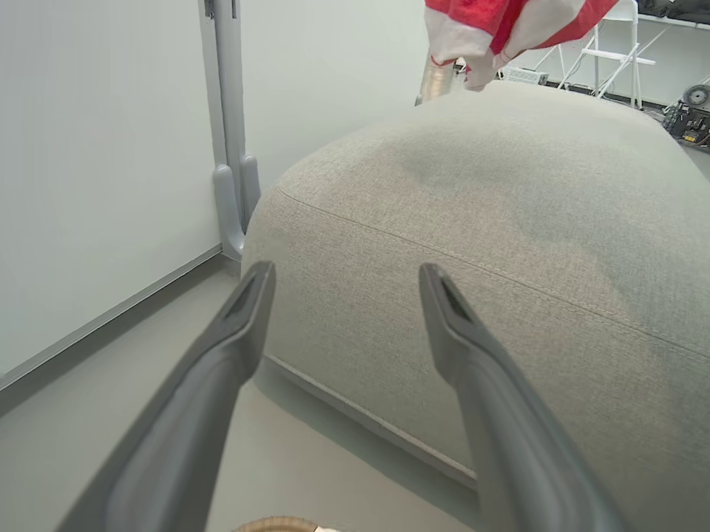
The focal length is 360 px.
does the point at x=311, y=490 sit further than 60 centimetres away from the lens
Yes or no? no
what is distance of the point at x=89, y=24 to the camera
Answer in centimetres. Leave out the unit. 37.6
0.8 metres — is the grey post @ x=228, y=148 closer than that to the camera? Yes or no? yes
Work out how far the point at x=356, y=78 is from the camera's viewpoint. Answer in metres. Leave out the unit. 0.947
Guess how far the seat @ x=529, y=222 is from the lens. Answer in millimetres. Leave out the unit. 335
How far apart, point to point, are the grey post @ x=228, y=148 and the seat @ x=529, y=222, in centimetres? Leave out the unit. 53.6
